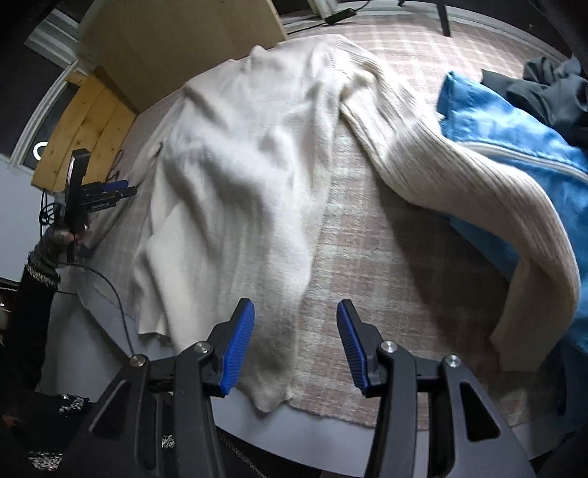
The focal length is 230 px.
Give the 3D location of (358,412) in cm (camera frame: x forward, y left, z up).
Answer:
(14.6, -5.4, -14.0)

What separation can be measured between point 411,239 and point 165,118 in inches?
21.40

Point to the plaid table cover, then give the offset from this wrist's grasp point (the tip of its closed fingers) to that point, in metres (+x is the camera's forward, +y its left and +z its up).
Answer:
(368, 279), offset (0.043, -0.058, 0.009)

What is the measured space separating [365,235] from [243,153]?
0.173 m

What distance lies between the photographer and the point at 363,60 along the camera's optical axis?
243 mm

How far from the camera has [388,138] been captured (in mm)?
199

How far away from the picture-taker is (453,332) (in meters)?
0.135

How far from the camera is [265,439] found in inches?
6.46

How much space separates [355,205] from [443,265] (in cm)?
9.2

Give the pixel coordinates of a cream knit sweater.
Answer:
[243, 173]

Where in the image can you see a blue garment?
(515, 125)

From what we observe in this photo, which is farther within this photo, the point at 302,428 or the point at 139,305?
the point at 139,305

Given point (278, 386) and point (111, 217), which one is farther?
point (111, 217)

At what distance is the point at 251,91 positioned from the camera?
0.307 meters

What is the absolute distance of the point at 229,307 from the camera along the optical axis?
204mm

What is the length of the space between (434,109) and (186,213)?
0.335 meters

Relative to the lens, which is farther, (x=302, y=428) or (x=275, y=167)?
(x=275, y=167)

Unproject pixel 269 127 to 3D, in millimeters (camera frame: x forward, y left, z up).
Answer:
(253, 30, 147)

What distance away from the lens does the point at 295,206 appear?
0.667 ft

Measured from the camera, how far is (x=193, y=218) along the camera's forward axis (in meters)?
0.262
